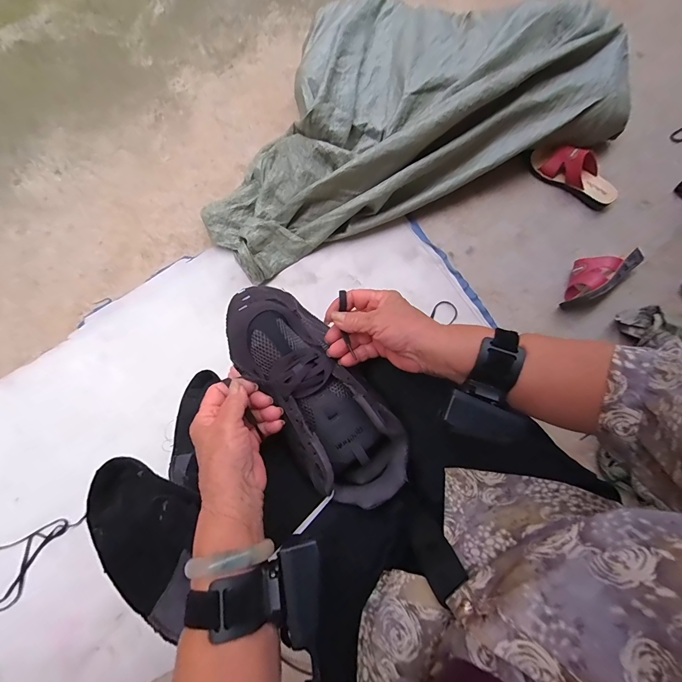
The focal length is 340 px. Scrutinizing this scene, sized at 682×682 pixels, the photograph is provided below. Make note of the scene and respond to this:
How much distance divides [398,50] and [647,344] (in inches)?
35.91

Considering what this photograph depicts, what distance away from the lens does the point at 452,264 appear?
2.859 feet

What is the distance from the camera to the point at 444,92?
2.652ft

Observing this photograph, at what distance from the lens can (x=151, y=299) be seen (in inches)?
34.36

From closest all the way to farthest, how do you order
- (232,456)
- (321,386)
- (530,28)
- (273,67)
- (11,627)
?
1. (232,456)
2. (321,386)
3. (11,627)
4. (530,28)
5. (273,67)

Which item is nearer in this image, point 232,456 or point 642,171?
point 232,456

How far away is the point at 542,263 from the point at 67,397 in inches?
47.98

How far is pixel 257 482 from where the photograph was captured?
0.293m

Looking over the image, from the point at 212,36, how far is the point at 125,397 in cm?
112.7

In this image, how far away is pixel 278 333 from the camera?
1.151 ft

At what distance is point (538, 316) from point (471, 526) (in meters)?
0.688

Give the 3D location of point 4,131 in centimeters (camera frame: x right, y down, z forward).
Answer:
(-100.7, -62.8, 100.3)

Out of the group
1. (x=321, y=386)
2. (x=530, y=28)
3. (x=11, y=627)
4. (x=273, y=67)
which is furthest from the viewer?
(x=273, y=67)

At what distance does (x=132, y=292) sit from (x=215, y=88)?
674mm

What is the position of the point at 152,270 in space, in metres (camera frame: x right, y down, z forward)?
(-0.491, -0.183, 0.878)

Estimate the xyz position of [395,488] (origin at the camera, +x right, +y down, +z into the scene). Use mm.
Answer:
(58, 156, 361)

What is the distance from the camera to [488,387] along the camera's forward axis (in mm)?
302

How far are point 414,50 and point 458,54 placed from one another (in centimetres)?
12.0

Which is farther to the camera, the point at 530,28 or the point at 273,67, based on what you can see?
the point at 273,67

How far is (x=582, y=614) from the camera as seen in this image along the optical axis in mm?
187

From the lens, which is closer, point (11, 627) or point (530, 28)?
point (11, 627)

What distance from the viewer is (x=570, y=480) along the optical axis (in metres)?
0.341

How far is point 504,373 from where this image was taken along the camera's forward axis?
28.7cm
